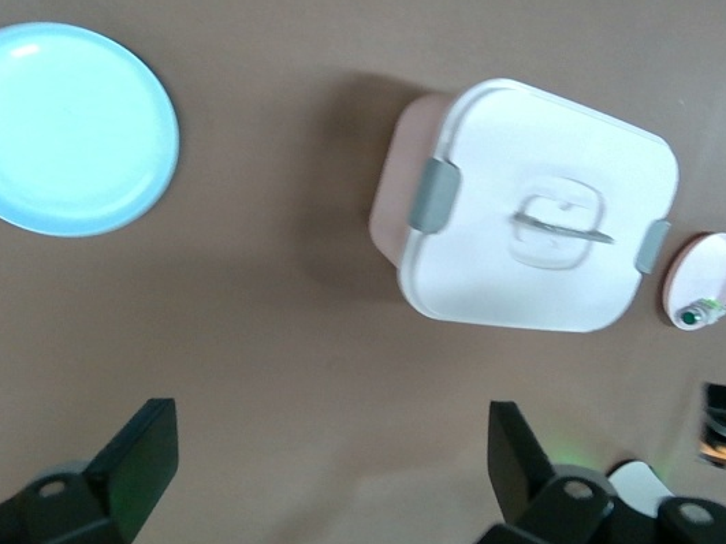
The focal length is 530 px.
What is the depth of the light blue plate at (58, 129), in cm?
46.0
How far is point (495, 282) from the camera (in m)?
0.534
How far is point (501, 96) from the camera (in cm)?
46.7
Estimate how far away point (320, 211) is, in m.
0.601
